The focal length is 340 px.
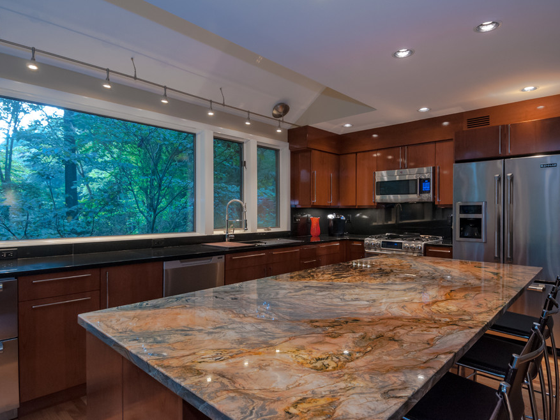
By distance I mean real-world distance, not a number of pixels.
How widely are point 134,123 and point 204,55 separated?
99cm

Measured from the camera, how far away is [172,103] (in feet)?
11.6

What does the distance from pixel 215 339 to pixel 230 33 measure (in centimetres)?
192

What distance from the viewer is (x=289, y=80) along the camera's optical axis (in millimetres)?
3807

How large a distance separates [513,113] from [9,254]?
477 centimetres

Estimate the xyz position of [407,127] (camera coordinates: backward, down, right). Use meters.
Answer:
(-4.45, -1.06, 1.65)

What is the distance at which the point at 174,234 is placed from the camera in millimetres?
3645

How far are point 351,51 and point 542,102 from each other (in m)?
2.35

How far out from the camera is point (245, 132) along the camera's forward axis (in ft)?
14.1

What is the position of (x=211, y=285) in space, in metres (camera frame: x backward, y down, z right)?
(-3.14, 0.69, -0.64)

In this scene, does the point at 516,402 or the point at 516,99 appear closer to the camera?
the point at 516,402

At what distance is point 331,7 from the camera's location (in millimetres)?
1918

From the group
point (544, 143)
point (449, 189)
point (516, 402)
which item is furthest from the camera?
point (449, 189)

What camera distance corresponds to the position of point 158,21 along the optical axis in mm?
2605

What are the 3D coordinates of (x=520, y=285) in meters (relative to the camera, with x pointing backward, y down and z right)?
(-1.83, 0.40, 1.28)

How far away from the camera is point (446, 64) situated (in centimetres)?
269

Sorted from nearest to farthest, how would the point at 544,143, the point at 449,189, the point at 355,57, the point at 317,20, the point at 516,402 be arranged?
the point at 516,402, the point at 317,20, the point at 355,57, the point at 544,143, the point at 449,189

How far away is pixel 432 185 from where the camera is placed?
4.24m

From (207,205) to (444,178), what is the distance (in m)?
2.85

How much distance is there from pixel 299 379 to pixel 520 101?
3992mm

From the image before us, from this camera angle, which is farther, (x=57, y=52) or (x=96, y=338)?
(x=57, y=52)

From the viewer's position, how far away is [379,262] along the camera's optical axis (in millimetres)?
2564

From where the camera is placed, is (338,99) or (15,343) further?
(338,99)
